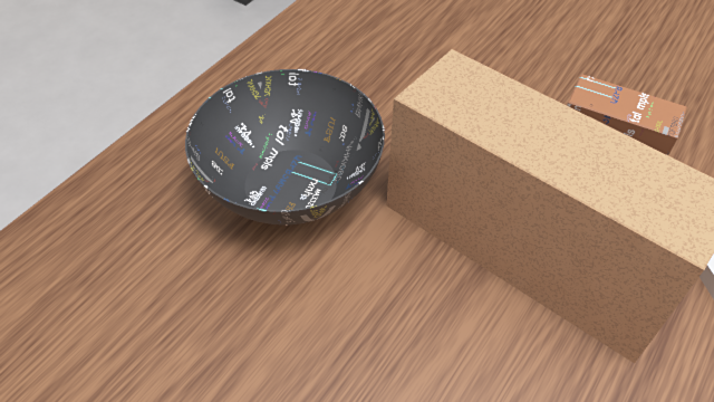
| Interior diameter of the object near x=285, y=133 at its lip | 5.1 inches |
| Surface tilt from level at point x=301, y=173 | 0 degrees |
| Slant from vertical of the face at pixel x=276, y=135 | 44 degrees |
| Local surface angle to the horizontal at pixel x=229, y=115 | 62 degrees |
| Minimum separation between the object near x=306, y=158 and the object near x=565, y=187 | 0.2 inches |
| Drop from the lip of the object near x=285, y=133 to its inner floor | 2.0 inches |
